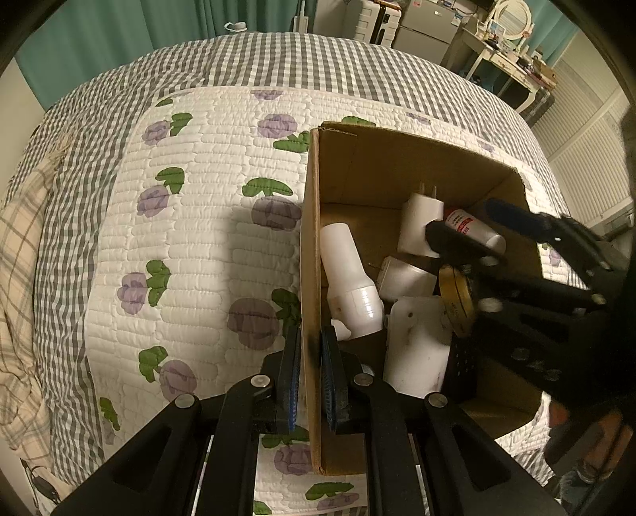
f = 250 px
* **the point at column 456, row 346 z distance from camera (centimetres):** 17
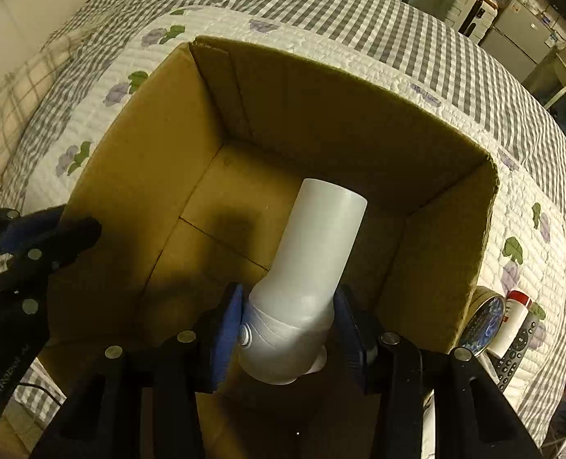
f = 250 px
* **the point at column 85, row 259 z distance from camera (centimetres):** 13
